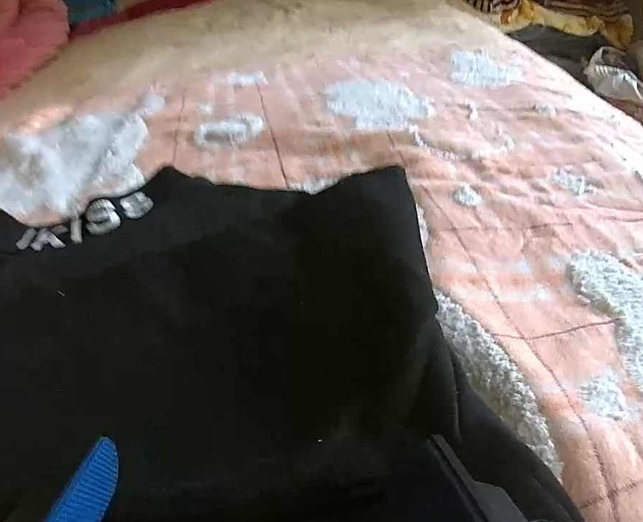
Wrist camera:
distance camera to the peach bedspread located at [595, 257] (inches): 8
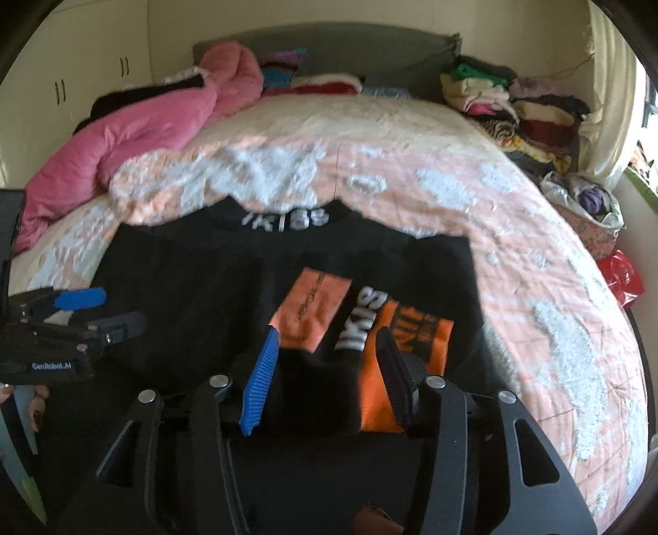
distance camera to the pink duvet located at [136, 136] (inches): 18
